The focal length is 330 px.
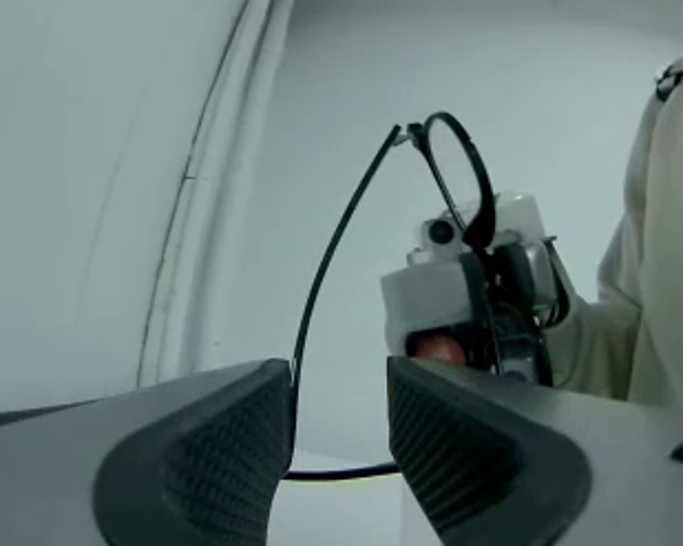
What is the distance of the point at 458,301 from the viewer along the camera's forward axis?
0.407ft

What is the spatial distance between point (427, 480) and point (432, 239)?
15.0 cm

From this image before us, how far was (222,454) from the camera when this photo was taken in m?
0.089

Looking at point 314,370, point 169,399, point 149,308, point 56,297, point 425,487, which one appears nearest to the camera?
point 169,399

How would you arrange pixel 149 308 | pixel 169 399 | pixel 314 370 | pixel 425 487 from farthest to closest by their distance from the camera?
pixel 314 370, pixel 149 308, pixel 425 487, pixel 169 399

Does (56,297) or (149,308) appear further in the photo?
(149,308)

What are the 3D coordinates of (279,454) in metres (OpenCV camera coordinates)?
(-0.022, 0.067, 0.118)

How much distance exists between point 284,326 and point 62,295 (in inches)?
28.09

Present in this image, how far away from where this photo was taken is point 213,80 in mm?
989

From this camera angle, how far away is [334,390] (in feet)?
3.776

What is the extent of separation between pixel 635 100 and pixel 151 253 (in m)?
2.167

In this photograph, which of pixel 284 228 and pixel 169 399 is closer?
pixel 169 399

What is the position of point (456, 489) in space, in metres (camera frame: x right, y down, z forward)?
(0.032, 0.063, 0.088)

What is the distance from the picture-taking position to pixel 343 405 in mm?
1143

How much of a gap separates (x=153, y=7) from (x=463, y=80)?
124.7 cm

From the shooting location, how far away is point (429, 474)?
101mm

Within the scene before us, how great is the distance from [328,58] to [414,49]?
41.3 centimetres

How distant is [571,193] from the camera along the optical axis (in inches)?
46.26

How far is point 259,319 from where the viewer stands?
3.893 ft

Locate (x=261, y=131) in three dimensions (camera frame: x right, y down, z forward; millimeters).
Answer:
(-318, -552, 1208)

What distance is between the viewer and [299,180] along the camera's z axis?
124.8 centimetres

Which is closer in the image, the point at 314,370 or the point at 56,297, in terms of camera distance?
the point at 56,297

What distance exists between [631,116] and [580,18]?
0.662 meters
